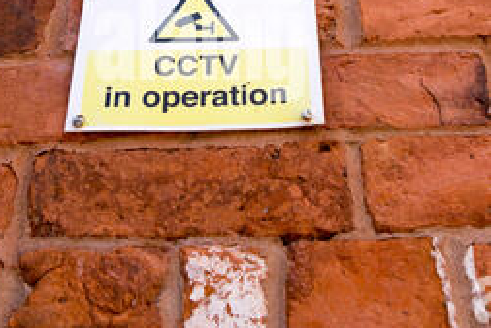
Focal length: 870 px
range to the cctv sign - 70.2 centimetres
